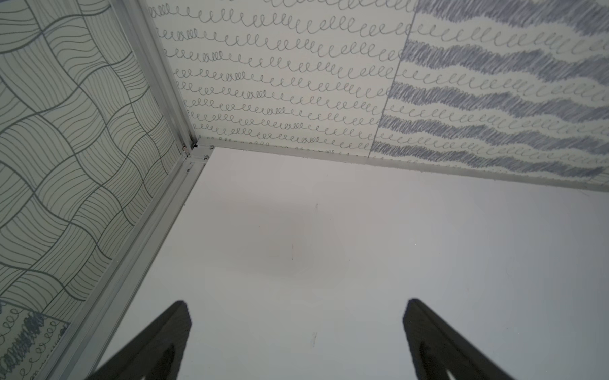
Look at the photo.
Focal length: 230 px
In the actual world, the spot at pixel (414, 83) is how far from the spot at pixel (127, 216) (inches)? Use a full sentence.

The Euclidean distance from the spot at pixel (414, 83) to the spot at pixel (127, 216) measures 20.0 in.

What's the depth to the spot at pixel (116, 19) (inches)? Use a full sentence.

Measured from the camera, the spot at pixel (116, 19) is 12.1 in away.

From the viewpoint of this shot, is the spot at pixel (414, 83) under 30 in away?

Yes.

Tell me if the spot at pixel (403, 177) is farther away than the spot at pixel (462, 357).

Yes.

